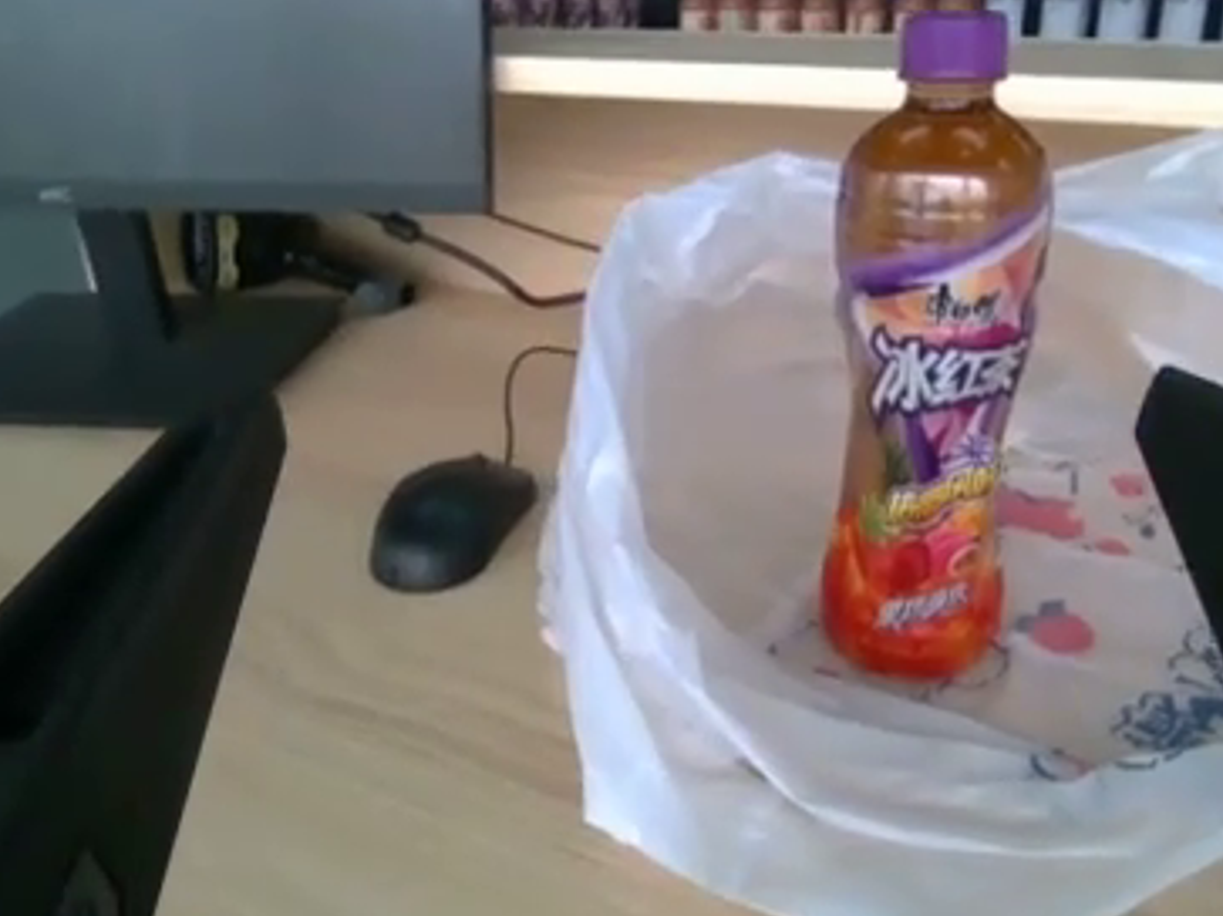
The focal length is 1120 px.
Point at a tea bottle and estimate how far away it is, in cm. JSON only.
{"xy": [938, 348], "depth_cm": 33.6}
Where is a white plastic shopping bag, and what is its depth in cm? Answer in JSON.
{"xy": [678, 624], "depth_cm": 32.4}
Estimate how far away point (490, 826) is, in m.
0.353
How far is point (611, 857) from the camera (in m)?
0.340
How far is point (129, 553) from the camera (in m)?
0.092
